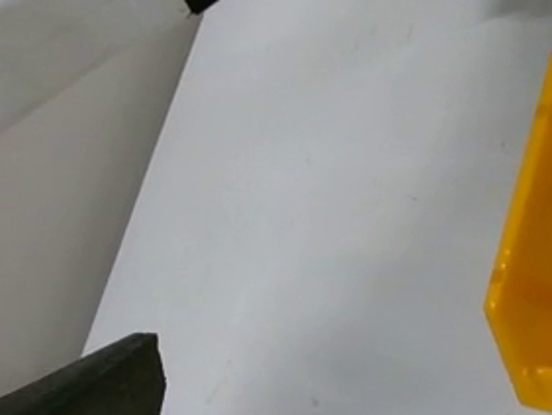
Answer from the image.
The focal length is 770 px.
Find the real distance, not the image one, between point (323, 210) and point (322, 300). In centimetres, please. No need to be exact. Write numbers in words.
eight centimetres

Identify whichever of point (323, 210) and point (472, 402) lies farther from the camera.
point (323, 210)

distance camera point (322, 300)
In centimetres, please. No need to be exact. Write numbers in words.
fifty-eight centimetres

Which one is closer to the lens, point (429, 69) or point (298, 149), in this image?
point (429, 69)

